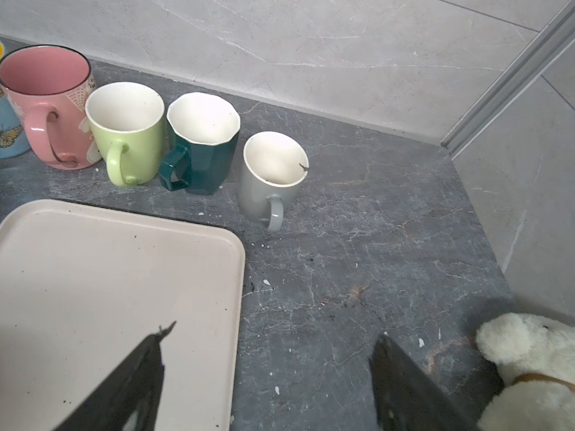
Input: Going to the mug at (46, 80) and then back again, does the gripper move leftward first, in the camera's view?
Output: yes
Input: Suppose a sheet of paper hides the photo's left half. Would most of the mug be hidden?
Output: yes
